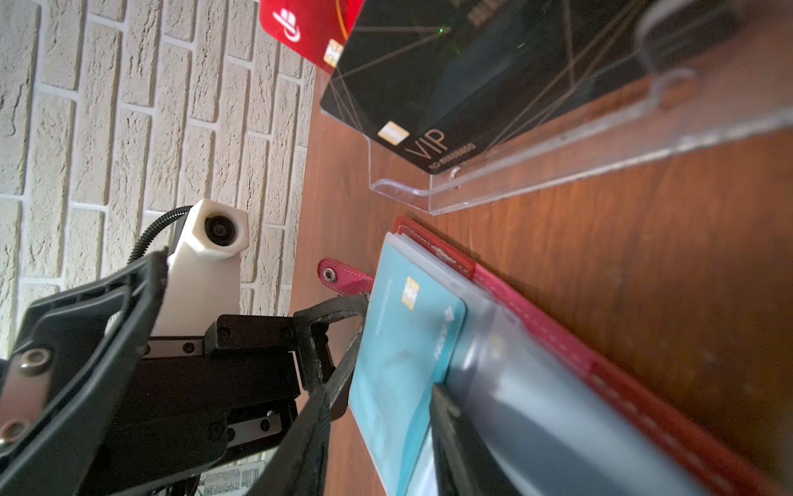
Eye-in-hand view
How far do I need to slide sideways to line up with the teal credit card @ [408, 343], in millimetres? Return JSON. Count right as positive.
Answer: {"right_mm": 11}
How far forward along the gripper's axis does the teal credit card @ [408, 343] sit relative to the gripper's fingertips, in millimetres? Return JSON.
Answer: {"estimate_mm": 16}
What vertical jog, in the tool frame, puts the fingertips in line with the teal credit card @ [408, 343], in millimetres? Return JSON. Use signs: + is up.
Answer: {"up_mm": 8}
